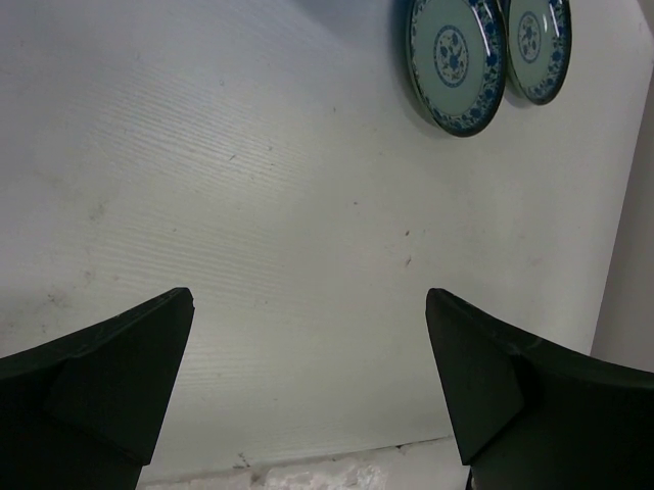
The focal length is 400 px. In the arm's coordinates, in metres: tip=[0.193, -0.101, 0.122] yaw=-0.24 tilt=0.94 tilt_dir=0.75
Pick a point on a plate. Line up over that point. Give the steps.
Plate: at (457, 56)
Spot straight below the gripper: (203, 256)
Gap right in the picture: about 0.244 m
Gap up in the picture: about 0.161 m
Picture right, in the arm's axes = (cos(yaw), sin(yaw)) = (cos(-0.24), sin(-0.24)) = (0.971, -0.238)
Picture up, in the arm's axes = (-sin(yaw), cos(yaw)) = (0.238, 0.971)
Move = gap right * picture right + gap up * picture up = 0.244 * (0.971, -0.238) + 0.161 * (0.238, 0.971) = (0.275, 0.098) m
Goal = tip + move = (0.193, -0.101) + (0.275, 0.098) = (0.468, -0.003) m
Distance to move = sqrt(0.275^2 + 0.098^2) = 0.292 m
Already lined up (within 0.02 m)? 0.292 >= 0.02, so no
